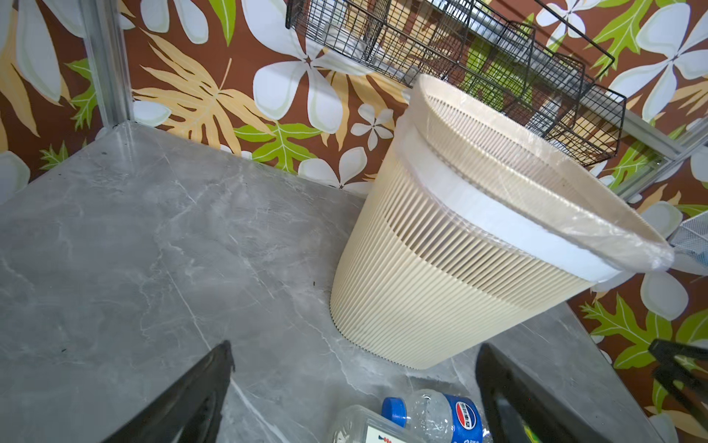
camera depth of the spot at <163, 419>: 64 mm.
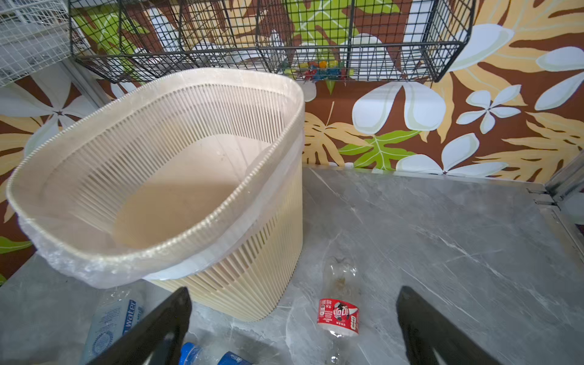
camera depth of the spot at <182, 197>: 347 mm.
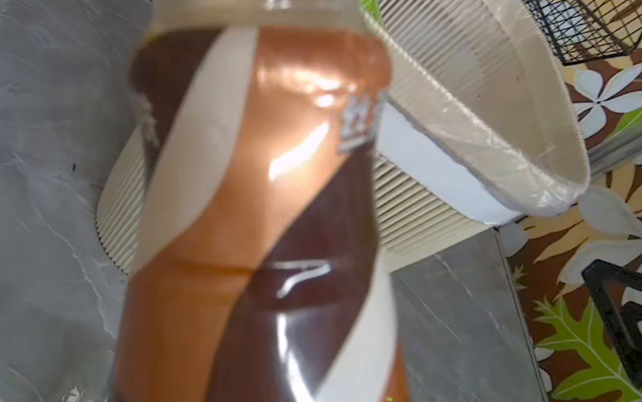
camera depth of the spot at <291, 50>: 56 mm.
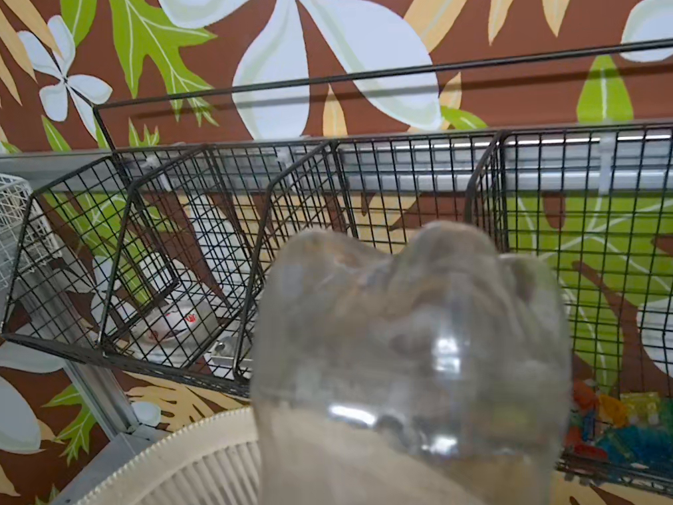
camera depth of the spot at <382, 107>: 316 mm.
